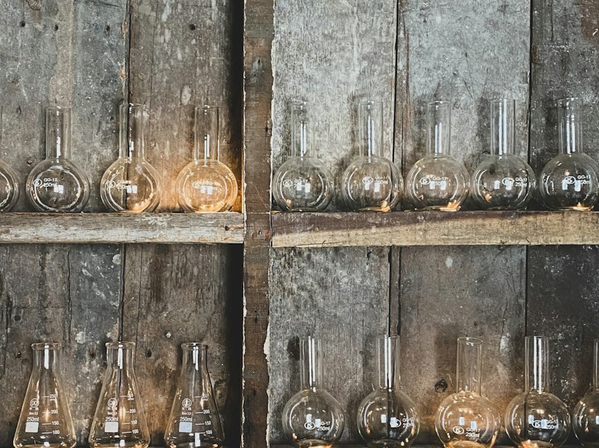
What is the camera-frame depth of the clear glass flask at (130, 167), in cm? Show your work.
Edge pixels: (130, 102), (129, 212)
Physical size across the line of sight ≈ 20.2 cm
Size in the image = sqrt((130 - 129)^2 + (212 - 102)^2) = 110 px
Focal length ≈ 900 px
Distance = focal length * physical size / size in the image = 900 * 20.2 / 110 = 165.3 cm
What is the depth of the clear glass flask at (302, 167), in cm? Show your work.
Edge pixels: (301, 102), (301, 211)
Physical size across the line of sight ≈ 20.2 cm
Size in the image = 211 - 102 = 109 px
Distance = focal length * physical size / size in the image = 900 * 20.2 / 109 = 166.8 cm
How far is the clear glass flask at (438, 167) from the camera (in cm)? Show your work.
Edge pixels: (437, 101), (436, 210)
Physical size across the line of sight ≈ 20.2 cm
Size in the image = sqrt((437 - 436)^2 + (210 - 101)^2) = 109 px
Distance = focal length * physical size / size in the image = 900 * 20.2 / 109 = 166.8 cm
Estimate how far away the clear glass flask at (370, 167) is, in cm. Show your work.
Edge pixels: (375, 99), (370, 210)
Physical size across the line of sight ≈ 20.6 cm
Size in the image = sqrt((375 - 370)^2 + (210 - 99)^2) = 111 px
Distance = focal length * physical size / size in the image = 900 * 20.6 / 111 = 167.0 cm
